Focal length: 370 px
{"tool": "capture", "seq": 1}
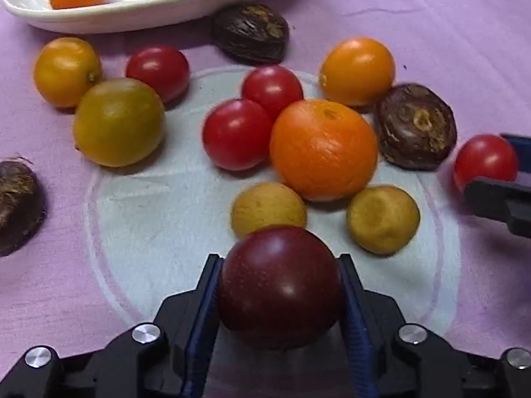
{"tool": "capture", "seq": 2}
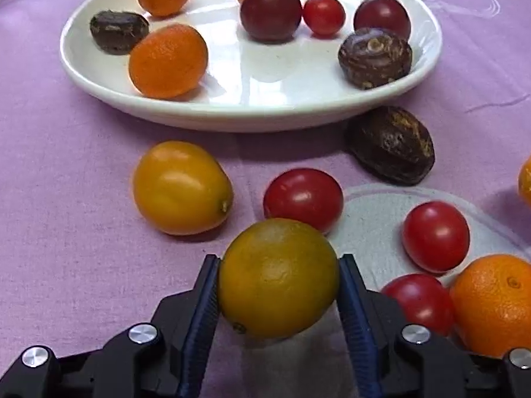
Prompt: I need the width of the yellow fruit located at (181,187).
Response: 41 mm.

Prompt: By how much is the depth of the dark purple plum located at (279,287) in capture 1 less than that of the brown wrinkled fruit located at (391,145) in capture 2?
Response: 70 mm.

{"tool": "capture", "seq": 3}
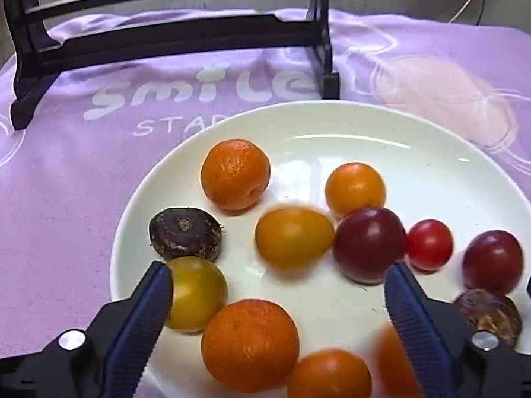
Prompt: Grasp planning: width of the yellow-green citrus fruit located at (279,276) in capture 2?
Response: 37 mm.

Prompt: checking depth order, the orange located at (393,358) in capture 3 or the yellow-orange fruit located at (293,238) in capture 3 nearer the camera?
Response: The orange.

